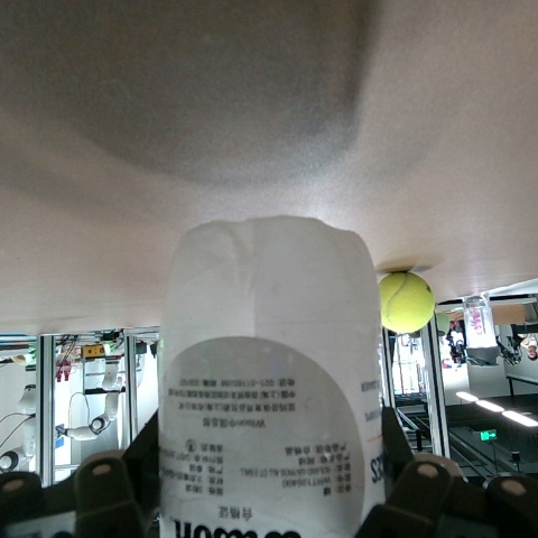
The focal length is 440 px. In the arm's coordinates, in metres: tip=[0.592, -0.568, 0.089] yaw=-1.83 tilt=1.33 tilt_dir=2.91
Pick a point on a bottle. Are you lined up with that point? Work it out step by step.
Bottle: at (271, 442)
Spot straight below the gripper: (256, 190)
Error right in the image ≈ 0.004 m
Error up in the image ≈ 0.057 m (as if seen from straight overhead; perspective puts the point's pixel below the landing spot)
Image right, in the arm's axes = (cos(yaw), sin(yaw)) = (cos(-1.83), sin(-1.83)) = (-0.256, -0.967)
Image up, in the arm's axes = (-sin(yaw), cos(yaw)) = (0.967, -0.256)
Move = error right × image right + error up × image up = 0.004 × (-0.256, -0.967) + 0.057 × (0.967, -0.256) = (0.054, -0.018) m
Goal = tip + move = (0.592, -0.568) + (0.054, -0.018) = (0.646, -0.586) m
Distance to move = √(0.054² + (-0.018)²) = 0.057 m
Lined up (within 0.02 m)? 0.057 ≥ 0.02, so no
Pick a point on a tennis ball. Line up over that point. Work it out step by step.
Tennis ball: at (406, 294)
Spot straight below the gripper: (256, 190)
Error right in the image ≈ 0.124 m
Error up in the image ≈ -0.281 m
Image right, in the arm's axes = (cos(yaw), sin(yaw)) = (cos(-1.83), sin(-1.83)) = (-0.256, -0.967)
Image up, in the arm's axes = (-sin(yaw), cos(yaw)) = (0.967, -0.256)
Move = error right × image right + error up × image up = 0.124 × (-0.256, -0.967) + (-0.281) × (0.967, -0.256) = (-0.303, -0.048) m
Goal = tip + move = (0.592, -0.568) + (-0.303, -0.048) = (0.289, -0.616) m
Distance to move = √((-0.303)² + (-0.048)²) = 0.307 m
Lined up before moving (within 0.02 m)? 0.307 ≥ 0.02, so no
